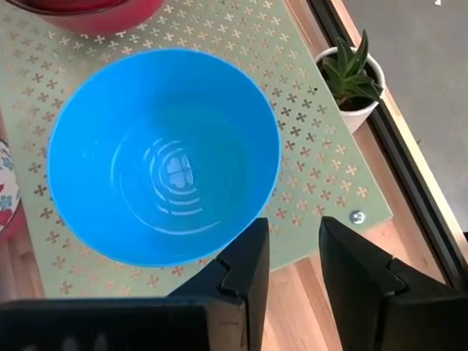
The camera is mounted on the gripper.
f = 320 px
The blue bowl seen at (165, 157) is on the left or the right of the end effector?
left
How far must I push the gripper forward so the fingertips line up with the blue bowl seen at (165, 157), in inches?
about 4.0 in
